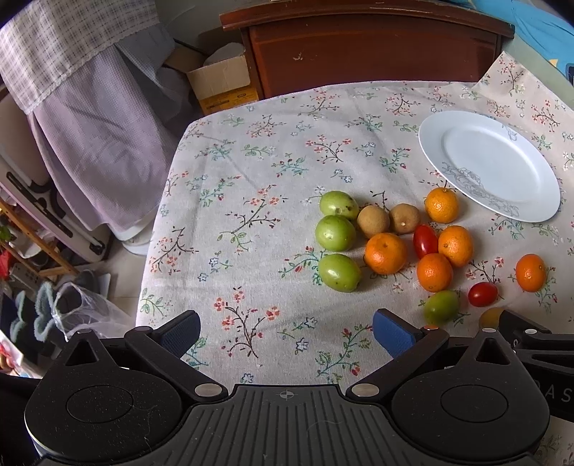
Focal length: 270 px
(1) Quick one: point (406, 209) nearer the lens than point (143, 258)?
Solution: yes
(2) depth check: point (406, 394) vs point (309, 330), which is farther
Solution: point (309, 330)
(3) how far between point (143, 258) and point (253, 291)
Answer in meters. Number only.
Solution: 0.615
